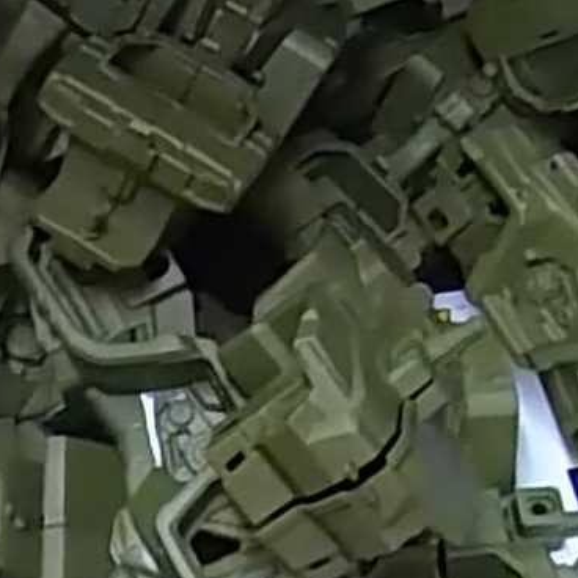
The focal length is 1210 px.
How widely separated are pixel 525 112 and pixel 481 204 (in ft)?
0.211

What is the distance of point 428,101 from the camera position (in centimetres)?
56.9

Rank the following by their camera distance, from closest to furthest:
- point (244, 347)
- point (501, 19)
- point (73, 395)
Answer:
point (244, 347) → point (73, 395) → point (501, 19)

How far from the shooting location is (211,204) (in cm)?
39.9

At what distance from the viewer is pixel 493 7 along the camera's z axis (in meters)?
0.507

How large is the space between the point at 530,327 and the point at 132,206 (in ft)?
0.658

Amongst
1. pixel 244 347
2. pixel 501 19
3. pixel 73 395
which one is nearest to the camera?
pixel 244 347

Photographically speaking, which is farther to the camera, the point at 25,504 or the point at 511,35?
the point at 511,35

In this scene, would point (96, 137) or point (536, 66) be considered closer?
point (96, 137)

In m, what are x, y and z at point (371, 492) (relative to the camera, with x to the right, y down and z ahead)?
(0.022, 0.055, 0.329)

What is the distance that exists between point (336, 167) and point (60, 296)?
0.541 ft

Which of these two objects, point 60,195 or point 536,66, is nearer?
point 60,195

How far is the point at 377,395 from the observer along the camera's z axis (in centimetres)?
34.8

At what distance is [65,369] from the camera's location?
0.414 m

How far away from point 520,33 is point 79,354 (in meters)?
0.241

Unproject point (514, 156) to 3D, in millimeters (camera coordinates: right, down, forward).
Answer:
(95, -56, 512)

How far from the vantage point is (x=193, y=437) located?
419 mm

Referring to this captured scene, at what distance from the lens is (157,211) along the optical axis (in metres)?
0.411

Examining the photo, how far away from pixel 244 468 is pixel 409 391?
5.2 centimetres

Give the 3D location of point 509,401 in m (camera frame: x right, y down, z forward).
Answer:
(0.089, 0.045, 0.494)

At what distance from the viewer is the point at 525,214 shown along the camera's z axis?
0.494 meters

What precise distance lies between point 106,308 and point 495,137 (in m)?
0.180

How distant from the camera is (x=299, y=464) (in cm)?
33.3
